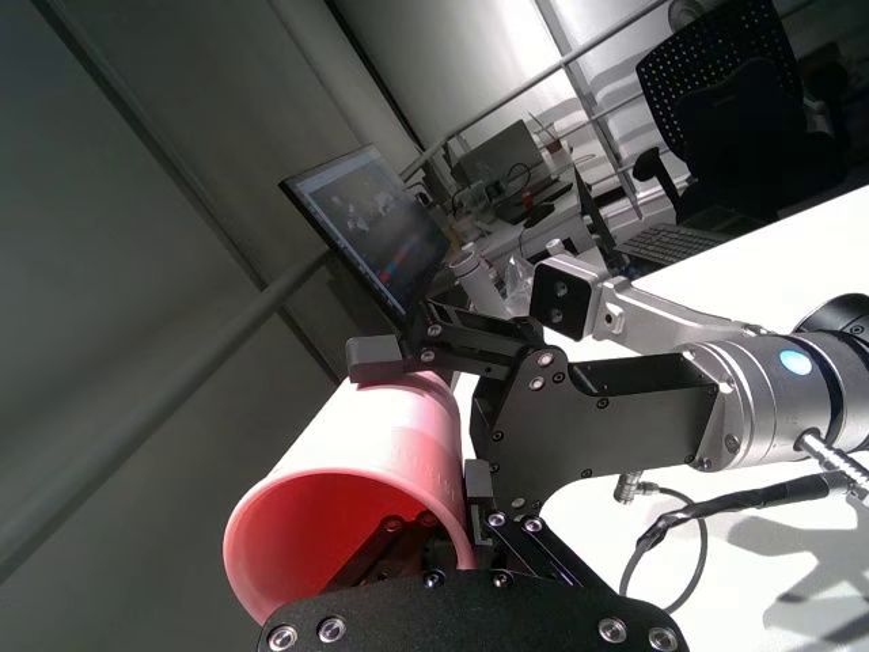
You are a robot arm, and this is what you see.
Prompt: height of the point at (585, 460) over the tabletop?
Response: 184 millimetres.

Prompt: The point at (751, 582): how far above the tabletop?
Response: 0 millimetres.

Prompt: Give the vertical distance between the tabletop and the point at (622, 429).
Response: 188 millimetres.

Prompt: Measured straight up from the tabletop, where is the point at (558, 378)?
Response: 224 millimetres.

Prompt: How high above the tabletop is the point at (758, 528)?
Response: 0 millimetres.

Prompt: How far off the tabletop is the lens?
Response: 320 millimetres.

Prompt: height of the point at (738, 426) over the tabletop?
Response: 167 millimetres.

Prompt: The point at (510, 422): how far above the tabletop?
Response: 220 millimetres.

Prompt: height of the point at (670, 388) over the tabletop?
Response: 192 millimetres.

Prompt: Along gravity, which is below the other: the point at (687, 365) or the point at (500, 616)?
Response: The point at (687, 365).

